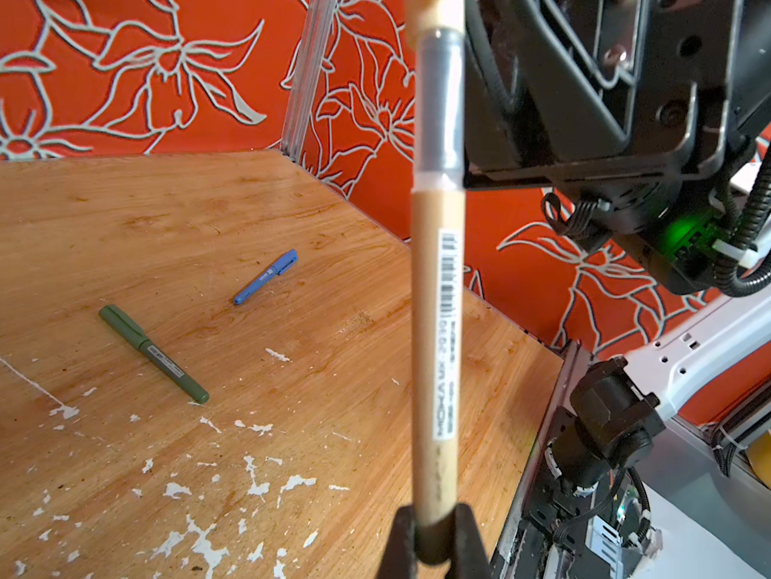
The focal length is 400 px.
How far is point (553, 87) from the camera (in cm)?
11.0
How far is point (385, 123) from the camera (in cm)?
80.3
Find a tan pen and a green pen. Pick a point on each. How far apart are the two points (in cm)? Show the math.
Tan pen: pixel (433, 339), depth: about 8.7 cm
Green pen: pixel (153, 352), depth: about 37.1 cm
Difference in the image plane: about 26.7 cm
Depth difference = 37.1 - 8.7 = 28.4 cm
Straight-line distance = sqrt(difference in the image plane^2 + depth difference^2) = sqrt(26.7^2 + 28.4^2) = 39.0 cm
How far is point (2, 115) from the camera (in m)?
0.49
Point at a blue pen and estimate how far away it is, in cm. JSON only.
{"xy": [266, 277], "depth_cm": 51.6}
